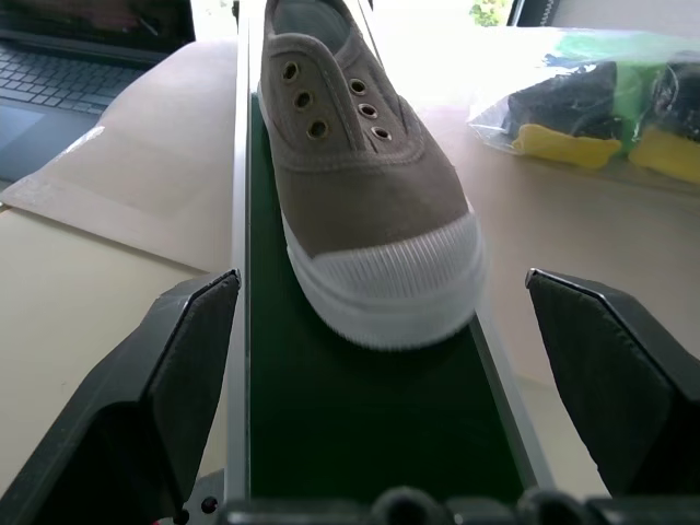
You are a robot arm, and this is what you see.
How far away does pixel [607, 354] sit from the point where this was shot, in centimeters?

7.4 centimeters

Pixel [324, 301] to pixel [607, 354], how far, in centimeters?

7.7 centimeters

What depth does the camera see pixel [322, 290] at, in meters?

0.129 meters

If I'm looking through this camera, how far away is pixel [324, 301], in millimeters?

129 millimeters

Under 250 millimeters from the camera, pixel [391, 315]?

Yes

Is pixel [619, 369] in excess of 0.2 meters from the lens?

No

